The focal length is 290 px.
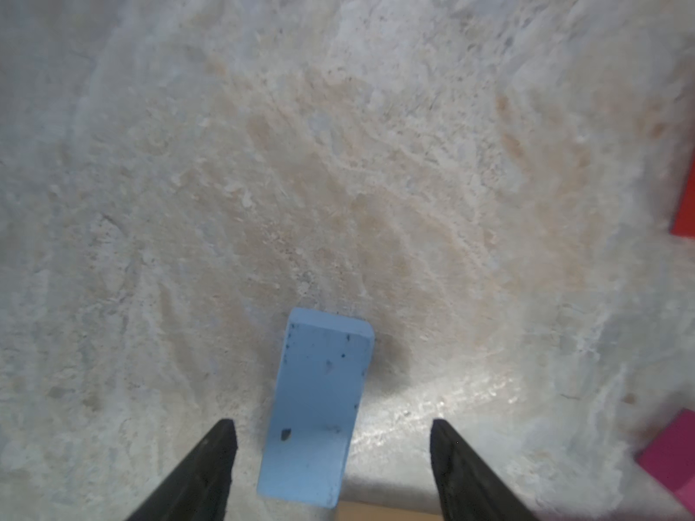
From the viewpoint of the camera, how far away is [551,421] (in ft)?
0.385

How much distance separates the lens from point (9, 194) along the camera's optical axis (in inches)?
3.59

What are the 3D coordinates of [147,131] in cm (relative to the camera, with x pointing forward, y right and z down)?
(9.2, -6.5, -3.9)

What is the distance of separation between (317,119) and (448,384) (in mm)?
101

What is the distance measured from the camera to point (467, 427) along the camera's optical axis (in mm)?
115

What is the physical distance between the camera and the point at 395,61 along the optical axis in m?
0.095

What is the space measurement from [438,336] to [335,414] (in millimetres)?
45

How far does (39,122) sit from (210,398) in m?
0.103

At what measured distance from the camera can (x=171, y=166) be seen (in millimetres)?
94

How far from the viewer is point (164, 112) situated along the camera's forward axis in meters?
0.092

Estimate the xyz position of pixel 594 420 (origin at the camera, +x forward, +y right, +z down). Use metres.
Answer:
(0.118, 0.097, 0.059)

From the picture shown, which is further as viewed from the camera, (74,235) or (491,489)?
(74,235)

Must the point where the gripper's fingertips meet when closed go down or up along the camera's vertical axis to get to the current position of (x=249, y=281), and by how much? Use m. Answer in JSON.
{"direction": "up", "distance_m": 0.045}

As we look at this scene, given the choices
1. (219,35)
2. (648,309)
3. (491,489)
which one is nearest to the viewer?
(491,489)

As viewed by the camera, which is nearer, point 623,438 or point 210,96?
point 210,96

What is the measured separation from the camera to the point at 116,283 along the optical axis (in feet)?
0.320

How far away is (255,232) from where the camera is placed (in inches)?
3.90

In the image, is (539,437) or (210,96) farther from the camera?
(539,437)

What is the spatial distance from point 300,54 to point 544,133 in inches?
3.31

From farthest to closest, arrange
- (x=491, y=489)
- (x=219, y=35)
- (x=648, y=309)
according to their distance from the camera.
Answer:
(x=648, y=309) > (x=219, y=35) > (x=491, y=489)

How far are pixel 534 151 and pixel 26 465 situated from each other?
0.706ft

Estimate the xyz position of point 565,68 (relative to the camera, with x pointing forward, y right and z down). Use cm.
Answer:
(9.9, 7.1, -5.8)

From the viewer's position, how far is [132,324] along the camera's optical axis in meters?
0.100

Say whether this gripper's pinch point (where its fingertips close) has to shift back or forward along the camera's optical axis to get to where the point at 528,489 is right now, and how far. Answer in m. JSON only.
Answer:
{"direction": "forward", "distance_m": 0.025}

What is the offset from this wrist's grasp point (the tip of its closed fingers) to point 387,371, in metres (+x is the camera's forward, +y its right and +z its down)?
(0.015, 0.019, -0.013)

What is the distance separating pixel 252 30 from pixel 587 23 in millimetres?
107

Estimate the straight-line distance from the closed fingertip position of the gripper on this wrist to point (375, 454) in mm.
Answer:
31
